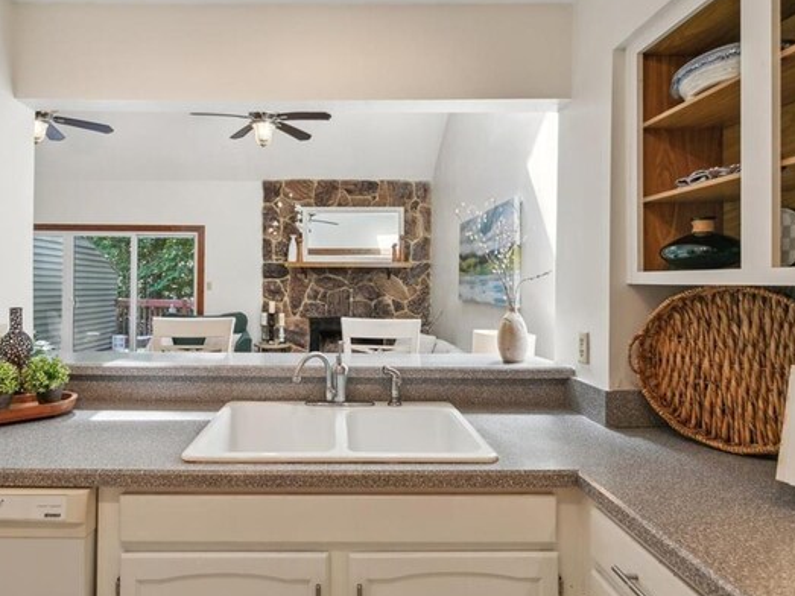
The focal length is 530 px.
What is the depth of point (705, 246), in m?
1.24
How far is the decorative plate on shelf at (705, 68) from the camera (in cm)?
121.4
